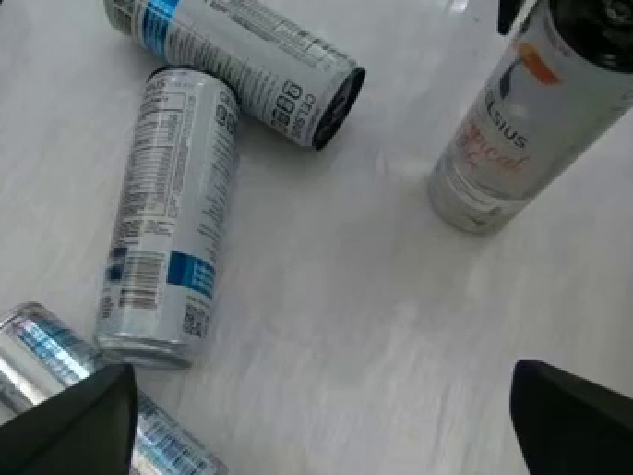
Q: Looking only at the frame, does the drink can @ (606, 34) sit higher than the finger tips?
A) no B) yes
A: B
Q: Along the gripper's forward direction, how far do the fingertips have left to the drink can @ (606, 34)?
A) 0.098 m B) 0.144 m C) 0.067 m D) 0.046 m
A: B
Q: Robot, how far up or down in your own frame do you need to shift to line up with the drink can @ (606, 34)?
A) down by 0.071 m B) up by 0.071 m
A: B
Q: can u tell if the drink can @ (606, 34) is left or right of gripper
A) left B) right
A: B
